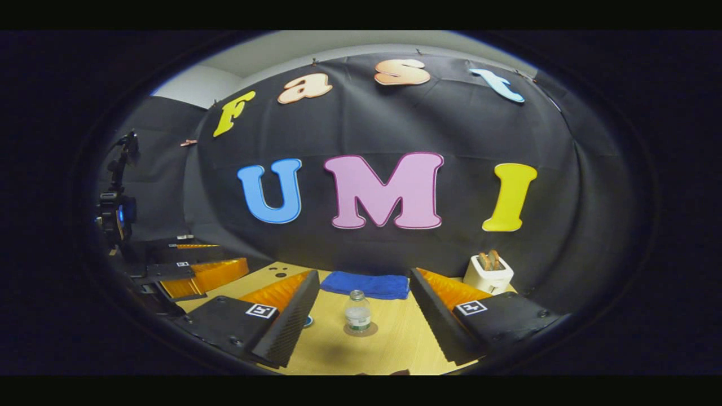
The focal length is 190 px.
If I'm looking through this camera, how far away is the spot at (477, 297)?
3.5 in
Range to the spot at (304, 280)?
5.0 in
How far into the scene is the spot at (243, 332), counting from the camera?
2.1 in
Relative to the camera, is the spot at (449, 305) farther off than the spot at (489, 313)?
Yep
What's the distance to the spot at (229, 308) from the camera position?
2.7 in
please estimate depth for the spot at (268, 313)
2.8 in
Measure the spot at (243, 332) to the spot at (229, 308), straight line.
1.0 in
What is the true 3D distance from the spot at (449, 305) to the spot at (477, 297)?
0.9 in
